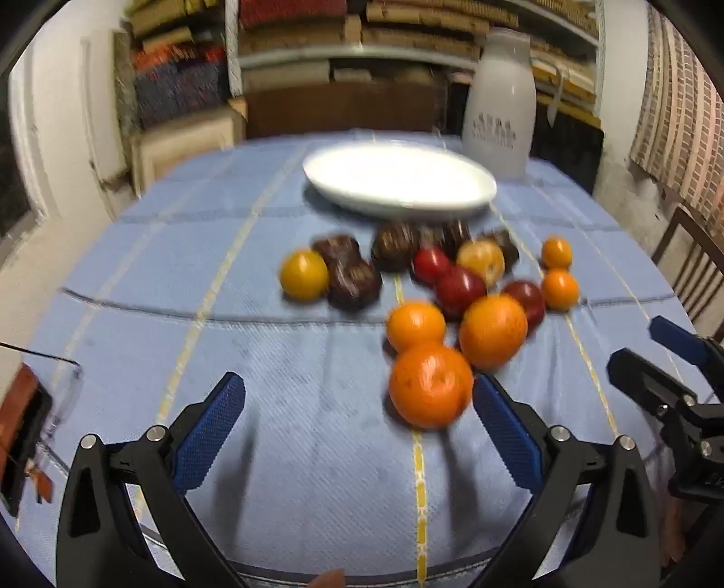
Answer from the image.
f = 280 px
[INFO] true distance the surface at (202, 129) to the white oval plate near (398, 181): 1.085m
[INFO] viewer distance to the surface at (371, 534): 0.097m
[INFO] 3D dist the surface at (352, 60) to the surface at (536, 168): 0.940m
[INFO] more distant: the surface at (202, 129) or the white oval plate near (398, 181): The surface at (202, 129)
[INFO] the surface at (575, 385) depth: 0.148m
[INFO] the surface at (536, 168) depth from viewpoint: 0.498m
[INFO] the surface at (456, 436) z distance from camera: 0.134m
